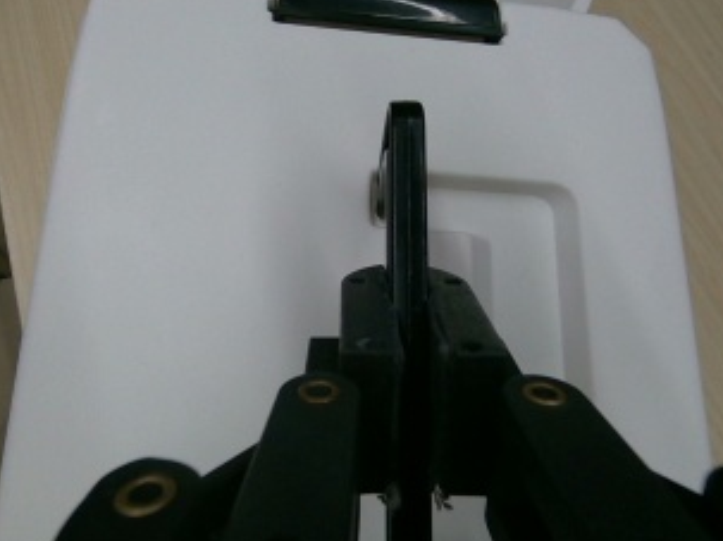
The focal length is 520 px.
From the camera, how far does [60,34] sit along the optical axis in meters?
0.342

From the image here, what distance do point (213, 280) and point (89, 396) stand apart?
0.034 m

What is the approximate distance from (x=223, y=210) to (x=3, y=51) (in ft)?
1.056

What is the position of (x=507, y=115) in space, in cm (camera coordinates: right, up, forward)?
(4.0, 4.3, 14.4)

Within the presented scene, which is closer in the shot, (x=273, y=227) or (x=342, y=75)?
(x=273, y=227)

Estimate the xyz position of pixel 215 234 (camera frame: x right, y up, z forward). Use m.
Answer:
(-0.033, 0.008, 0.117)

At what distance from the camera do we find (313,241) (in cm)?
12.0

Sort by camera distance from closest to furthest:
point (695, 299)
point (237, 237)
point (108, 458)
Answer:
point (108, 458) < point (237, 237) < point (695, 299)

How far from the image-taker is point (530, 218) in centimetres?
14.1

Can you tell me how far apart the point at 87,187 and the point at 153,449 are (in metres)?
0.062

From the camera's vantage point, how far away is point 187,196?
119 millimetres

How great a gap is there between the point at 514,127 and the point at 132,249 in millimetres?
103

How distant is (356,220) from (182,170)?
43mm

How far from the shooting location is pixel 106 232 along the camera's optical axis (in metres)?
0.113

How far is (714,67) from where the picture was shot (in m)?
0.430

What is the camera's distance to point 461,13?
12.3cm

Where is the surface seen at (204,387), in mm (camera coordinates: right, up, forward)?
(-32, -23, 103)

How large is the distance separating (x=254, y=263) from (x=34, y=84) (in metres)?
0.307

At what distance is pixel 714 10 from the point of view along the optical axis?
0.453 m

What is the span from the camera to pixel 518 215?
0.141 m

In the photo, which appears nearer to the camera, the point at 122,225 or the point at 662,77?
the point at 122,225

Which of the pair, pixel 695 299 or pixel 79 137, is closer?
pixel 79 137

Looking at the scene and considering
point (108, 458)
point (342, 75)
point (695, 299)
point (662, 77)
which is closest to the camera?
point (108, 458)
